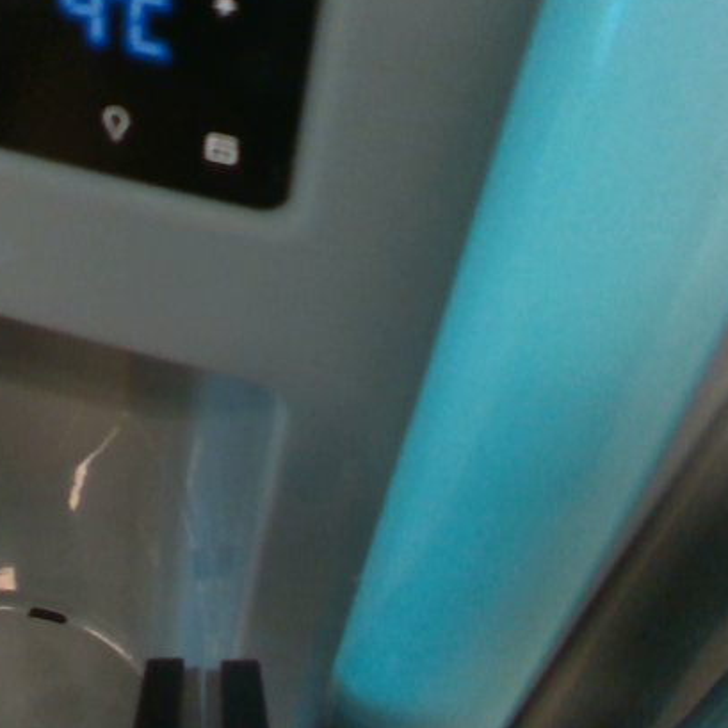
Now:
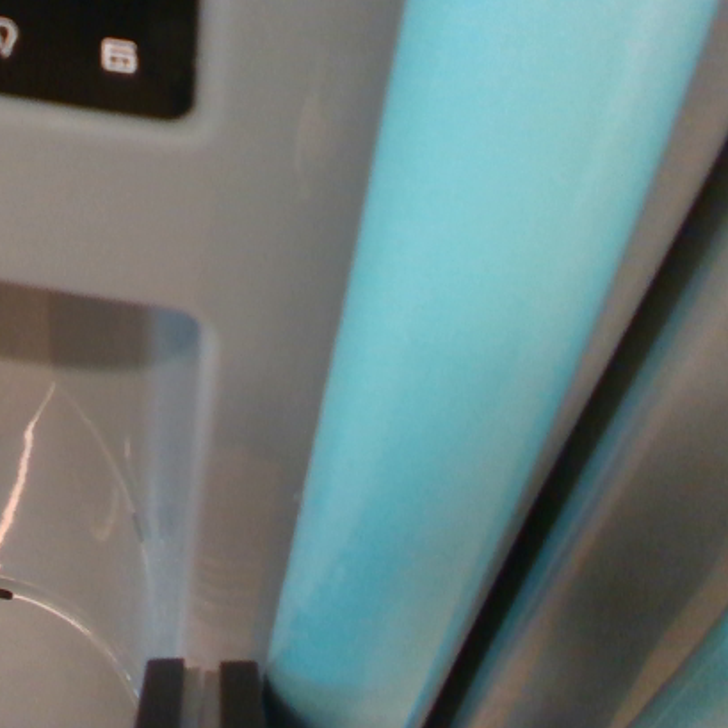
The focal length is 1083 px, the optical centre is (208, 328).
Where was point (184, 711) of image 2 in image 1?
on the gripper
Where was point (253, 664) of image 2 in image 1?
on the gripper
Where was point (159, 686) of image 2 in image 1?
on the gripper
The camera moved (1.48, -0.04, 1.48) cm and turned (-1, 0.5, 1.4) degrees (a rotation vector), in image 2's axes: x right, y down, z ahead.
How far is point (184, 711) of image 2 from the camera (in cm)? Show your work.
Match in image 1: it moves with the camera, so can't triangulate
Depth by eye ≈ 13.0 cm
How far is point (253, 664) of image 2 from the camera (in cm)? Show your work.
Match in image 1: it moves with the camera, so can't triangulate
Depth by eye ≈ 14.6 cm
